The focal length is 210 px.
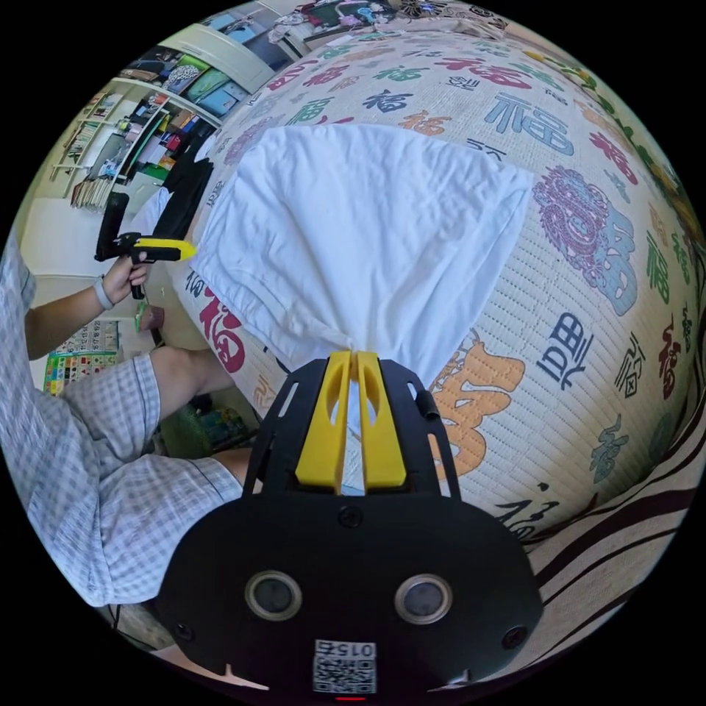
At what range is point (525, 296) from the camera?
157 millimetres

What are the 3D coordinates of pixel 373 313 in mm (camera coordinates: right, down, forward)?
(21, -46, 211)

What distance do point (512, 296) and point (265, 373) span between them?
0.32 m

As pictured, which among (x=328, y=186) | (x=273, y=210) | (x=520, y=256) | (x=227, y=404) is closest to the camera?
(x=520, y=256)

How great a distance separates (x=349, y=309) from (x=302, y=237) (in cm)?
12.6

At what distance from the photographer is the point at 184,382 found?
0.41 m

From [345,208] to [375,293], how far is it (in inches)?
4.77

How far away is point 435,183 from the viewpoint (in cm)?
17.5

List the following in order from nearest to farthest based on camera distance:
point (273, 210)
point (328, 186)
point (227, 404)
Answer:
point (328, 186), point (273, 210), point (227, 404)

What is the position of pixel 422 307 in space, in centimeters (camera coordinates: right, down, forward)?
(6.8, -4.9, 19.4)

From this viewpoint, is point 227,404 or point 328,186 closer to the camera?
point 328,186

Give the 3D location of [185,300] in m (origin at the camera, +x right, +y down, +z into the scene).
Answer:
(-0.393, -0.133, 0.378)

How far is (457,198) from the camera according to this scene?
0.17 metres

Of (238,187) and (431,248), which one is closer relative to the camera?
(431,248)

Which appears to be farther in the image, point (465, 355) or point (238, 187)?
point (238, 187)

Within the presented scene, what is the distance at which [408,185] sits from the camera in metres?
0.19

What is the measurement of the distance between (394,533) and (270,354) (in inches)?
10.64

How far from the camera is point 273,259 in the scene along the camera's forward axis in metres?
0.26

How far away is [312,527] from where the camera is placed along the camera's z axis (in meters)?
0.04

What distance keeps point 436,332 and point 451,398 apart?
68mm

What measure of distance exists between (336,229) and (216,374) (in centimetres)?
48.1

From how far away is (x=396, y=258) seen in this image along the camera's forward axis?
0.20 meters

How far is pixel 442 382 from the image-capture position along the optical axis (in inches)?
7.75
